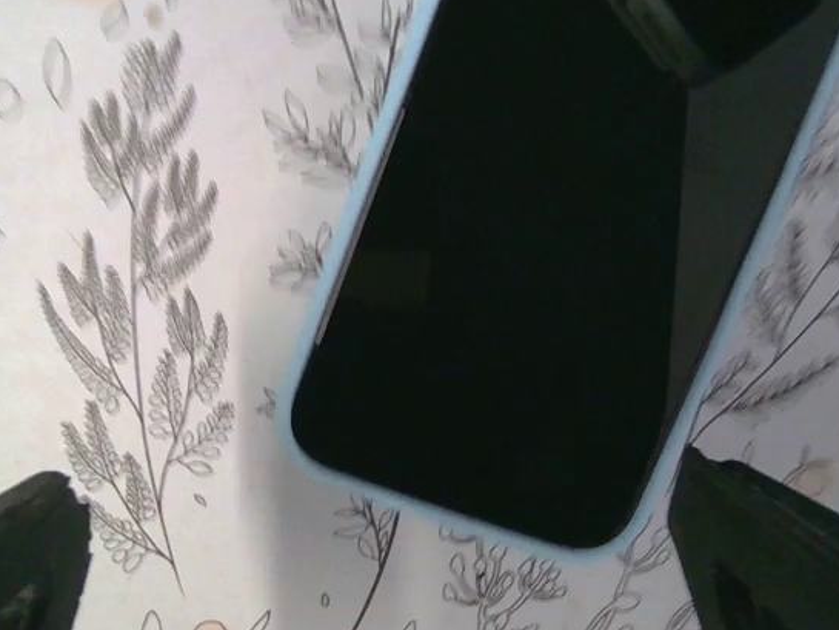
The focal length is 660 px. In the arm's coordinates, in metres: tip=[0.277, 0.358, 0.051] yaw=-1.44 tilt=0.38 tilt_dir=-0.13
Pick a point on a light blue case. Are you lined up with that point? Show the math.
Light blue case: at (465, 524)
Where the gripper would land: (377, 427)
Error right in the image ≈ 0.018 m
Error up in the image ≈ -0.022 m
Image right, in the arm's axes = (cos(yaw), sin(yaw)) = (cos(-1.44), sin(-1.44)) = (0.130, -0.991)
Image up, in the arm's axes = (-sin(yaw), cos(yaw)) = (0.991, 0.130)
Move = error right × image right + error up × image up = 0.018 × (0.130, -0.991) + (-0.022) × (0.991, 0.130) = (-0.019, -0.021) m
Goal = tip + move = (0.277, 0.358) + (-0.019, -0.021) = (0.258, 0.337) m
Length of the move = √((-0.019)² + (-0.021)²) = 0.028 m
Lined up (within 0.02 m)? 0.028 ≥ 0.02, so no
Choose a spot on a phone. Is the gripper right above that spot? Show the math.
Phone: at (556, 210)
Where the gripper would land: (377, 427)
Error right in the image ≈ 0.035 m
Error up in the image ≈ 0.042 m
Image right, in the arm's axes = (cos(yaw), sin(yaw)) = (cos(-1.44), sin(-1.44)) = (0.130, -0.991)
Image up, in the arm's axes = (-sin(yaw), cos(yaw)) = (0.991, 0.130)
Move = error right × image right + error up × image up = 0.035 × (0.130, -0.991) + 0.042 × (0.991, 0.130) = (0.046, -0.029) m
Goal = tip + move = (0.277, 0.358) + (0.046, -0.029) = (0.323, 0.329) m
Length of the move = √(0.046² + (-0.029)²) = 0.054 m
Lined up (within 0.02 m)? 0.054 ≥ 0.02, so no
